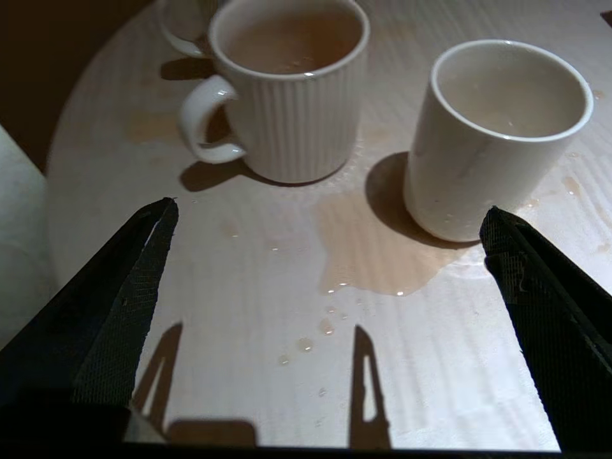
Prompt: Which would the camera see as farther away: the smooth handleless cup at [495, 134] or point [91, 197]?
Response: Point [91, 197]

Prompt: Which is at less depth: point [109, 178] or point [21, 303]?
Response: Point [109, 178]

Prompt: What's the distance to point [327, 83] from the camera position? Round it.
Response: 24 centimetres

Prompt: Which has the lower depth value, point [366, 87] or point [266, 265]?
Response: Point [266, 265]

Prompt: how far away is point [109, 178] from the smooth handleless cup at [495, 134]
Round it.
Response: 26 centimetres

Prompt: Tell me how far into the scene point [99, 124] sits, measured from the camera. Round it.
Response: 34 centimetres

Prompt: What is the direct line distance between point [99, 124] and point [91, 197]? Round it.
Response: 8 centimetres

